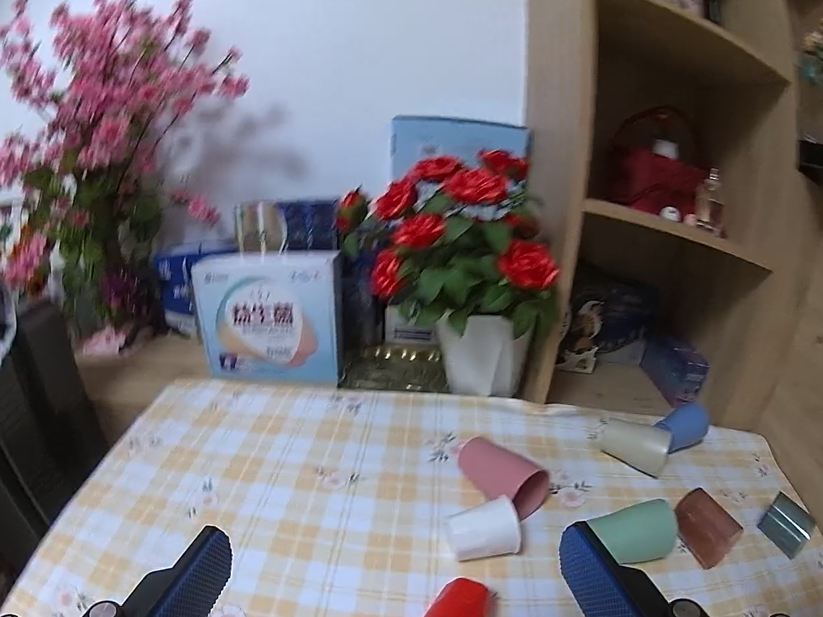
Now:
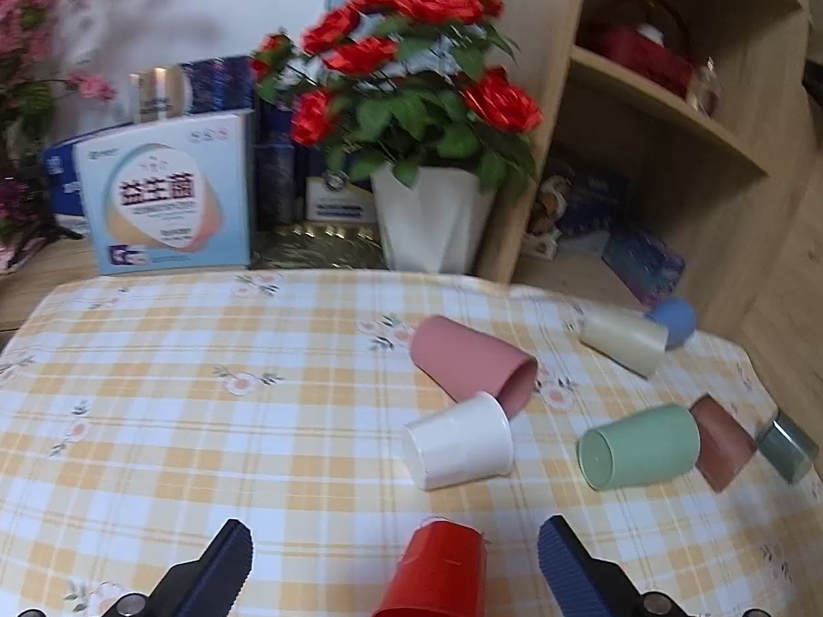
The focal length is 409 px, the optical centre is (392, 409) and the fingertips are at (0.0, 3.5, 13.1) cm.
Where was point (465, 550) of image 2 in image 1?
[474, 596]
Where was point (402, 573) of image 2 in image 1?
[432, 608]
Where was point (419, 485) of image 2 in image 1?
[455, 557]
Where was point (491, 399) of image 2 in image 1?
[508, 501]
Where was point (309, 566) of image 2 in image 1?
[374, 604]
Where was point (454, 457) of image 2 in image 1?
[476, 539]
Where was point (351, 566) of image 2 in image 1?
[403, 606]
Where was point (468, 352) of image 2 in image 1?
[498, 465]
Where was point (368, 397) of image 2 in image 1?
[426, 495]
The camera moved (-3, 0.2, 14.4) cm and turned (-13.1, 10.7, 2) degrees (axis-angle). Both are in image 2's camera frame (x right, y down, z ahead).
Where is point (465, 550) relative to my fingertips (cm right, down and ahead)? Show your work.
Same point in image 1: (474, 596)
Lens distortion: too large to triangulate
Depth by eye ≈ 22.1 cm
Right of the camera ≈ 4.1 cm
Down from the camera ≈ 8.1 cm
Offset = (right, down, depth) - fingertips = (4.1, 8.1, 22.1) - (0.0, 3.5, 13.1) = (4.1, 4.6, 9.0) cm
If I closed now, would that point be between the fingertips? no
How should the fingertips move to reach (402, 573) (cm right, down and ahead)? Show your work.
Same point in image 1: (432, 608)
Lens distortion: too large to triangulate
Depth by eye ≈ 21.6 cm
Right of the camera ≈ 0.5 cm
Down from the camera ≈ 9.2 cm
Offset = (right, down, depth) - fingertips = (0.5, 9.2, 21.6) - (0.0, 3.5, 13.1) = (0.5, 5.7, 8.5) cm
If I closed now, would that point be between the fingertips? no
